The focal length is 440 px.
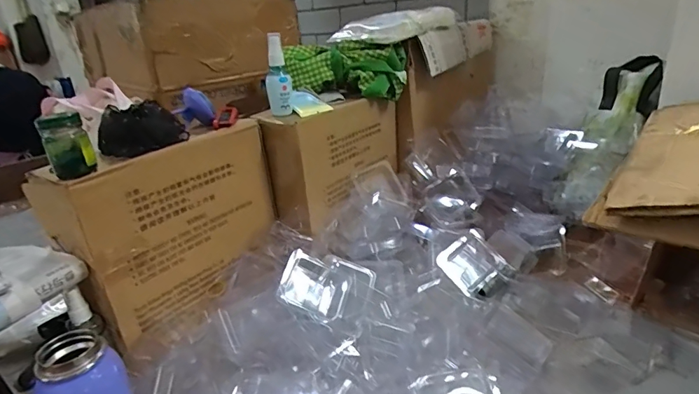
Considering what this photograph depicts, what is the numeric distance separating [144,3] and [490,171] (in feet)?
2.20

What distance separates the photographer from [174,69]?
0.88 metres

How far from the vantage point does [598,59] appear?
91.8 cm

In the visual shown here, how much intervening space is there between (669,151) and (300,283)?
1.602ft

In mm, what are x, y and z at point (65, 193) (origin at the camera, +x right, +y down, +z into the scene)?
(-314, -3, 484)

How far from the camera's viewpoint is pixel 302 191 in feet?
2.28

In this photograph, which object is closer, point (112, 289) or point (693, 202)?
point (693, 202)

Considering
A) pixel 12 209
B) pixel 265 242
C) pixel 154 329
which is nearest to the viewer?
pixel 154 329

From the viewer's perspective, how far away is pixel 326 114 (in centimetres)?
70.1

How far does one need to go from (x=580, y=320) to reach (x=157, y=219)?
0.57 m

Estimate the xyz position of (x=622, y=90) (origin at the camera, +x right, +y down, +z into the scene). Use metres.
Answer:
(0.514, -0.201, 0.824)

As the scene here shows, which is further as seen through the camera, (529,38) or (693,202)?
(529,38)

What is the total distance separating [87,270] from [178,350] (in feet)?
0.49

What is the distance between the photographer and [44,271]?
1.664ft

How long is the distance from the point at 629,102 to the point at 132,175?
0.85 meters

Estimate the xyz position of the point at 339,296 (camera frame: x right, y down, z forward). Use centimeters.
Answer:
(-1.4, 13.4, 59.3)

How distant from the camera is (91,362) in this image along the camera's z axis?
408mm

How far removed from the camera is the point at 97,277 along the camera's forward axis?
0.53 meters

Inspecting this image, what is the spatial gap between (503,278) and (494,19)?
0.67 m

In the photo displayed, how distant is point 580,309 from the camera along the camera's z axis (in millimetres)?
604

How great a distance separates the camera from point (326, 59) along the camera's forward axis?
2.615 ft

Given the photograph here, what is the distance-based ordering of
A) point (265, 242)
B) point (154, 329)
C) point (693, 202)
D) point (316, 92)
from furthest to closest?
point (316, 92), point (265, 242), point (154, 329), point (693, 202)

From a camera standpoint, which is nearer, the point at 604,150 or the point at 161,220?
the point at 161,220
